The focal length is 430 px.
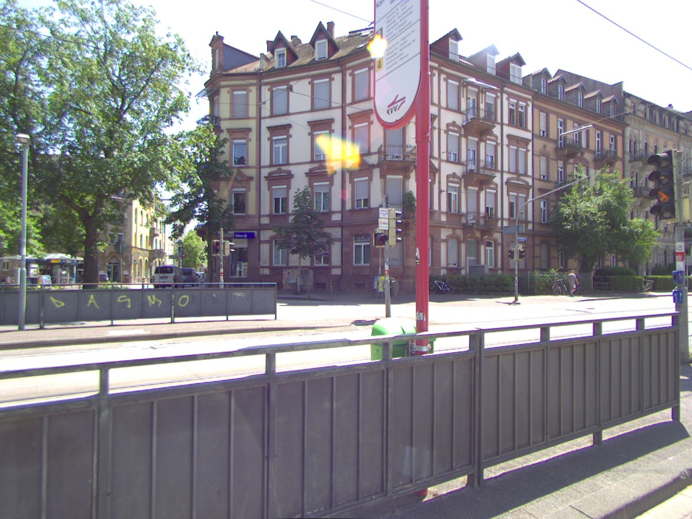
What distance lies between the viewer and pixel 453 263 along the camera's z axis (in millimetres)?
31143

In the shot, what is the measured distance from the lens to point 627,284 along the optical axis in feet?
114

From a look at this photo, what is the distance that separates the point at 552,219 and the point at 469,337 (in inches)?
1170

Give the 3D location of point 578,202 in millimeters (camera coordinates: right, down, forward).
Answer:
(17018, -4053, 32322)

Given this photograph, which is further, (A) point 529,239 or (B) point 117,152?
(A) point 529,239

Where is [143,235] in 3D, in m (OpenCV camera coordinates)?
(-33.91, -3.76, 69.45)

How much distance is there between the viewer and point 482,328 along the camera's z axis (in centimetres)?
1088

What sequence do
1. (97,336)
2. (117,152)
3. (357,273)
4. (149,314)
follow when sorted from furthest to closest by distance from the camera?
(357,273) → (117,152) → (149,314) → (97,336)

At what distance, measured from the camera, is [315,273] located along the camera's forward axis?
1201 inches

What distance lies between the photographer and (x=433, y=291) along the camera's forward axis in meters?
27.0

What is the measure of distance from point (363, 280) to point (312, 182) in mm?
7940

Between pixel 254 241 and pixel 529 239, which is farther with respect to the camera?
pixel 529 239

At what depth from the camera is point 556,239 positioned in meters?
33.8

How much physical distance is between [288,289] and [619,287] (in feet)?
84.4

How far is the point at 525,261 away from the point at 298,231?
66.9 ft

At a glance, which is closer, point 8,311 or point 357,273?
point 8,311

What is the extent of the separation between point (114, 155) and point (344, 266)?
16838 millimetres

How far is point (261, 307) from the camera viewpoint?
12.0m

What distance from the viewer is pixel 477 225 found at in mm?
32477

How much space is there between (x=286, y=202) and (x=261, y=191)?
223cm

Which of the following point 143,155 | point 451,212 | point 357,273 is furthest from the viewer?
point 451,212

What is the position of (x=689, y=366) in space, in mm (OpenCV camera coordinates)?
(5099, 1526, 6621)

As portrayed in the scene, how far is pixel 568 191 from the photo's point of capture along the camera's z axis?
32.8 m
